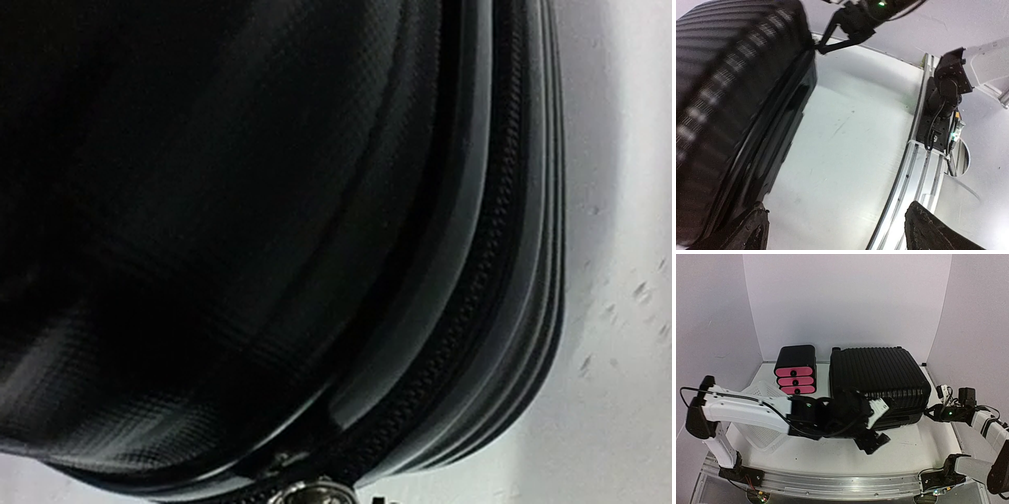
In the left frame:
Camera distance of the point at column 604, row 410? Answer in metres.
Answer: 0.178 m.
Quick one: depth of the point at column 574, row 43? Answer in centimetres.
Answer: 22.5 cm.
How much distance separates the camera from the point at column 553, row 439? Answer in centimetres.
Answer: 18.4 cm.
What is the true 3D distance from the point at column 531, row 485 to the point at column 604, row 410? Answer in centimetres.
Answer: 3.8 cm.
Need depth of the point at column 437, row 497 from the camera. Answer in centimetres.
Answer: 19.7 cm.
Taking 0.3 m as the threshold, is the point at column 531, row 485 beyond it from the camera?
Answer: Nope.
